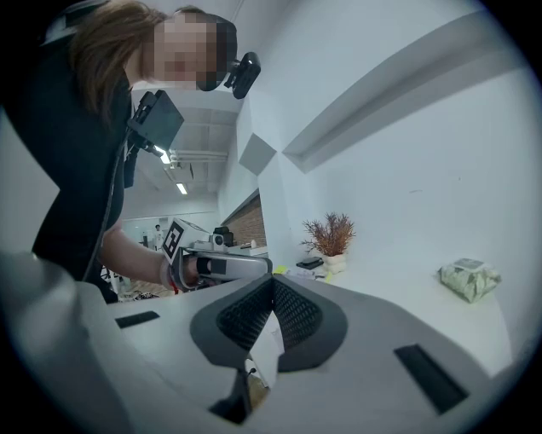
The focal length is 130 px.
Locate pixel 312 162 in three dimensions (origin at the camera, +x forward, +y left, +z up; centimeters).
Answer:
(79.7, -27.5, 36.3)

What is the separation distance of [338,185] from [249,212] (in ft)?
5.781

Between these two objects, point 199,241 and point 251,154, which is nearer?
point 199,241

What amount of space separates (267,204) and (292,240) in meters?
0.409

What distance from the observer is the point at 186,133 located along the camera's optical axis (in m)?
2.391

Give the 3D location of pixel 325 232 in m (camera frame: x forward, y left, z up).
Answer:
(0.522, -0.229, -0.066)

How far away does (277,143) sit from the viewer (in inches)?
32.45

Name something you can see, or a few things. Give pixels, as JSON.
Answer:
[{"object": "green pack", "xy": [468, 278]}]

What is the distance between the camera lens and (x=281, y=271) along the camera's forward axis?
0.588 metres

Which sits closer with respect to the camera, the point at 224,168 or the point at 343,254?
the point at 343,254

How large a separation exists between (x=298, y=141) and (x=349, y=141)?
30.6 centimetres

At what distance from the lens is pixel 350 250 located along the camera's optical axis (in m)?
0.602

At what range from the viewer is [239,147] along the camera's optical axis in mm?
1115

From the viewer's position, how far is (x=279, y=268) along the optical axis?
61.9 centimetres

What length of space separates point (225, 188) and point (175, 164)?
1.643 m

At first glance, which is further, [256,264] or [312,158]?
[312,158]

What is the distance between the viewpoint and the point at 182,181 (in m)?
4.212

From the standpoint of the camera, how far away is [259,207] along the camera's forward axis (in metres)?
1.812
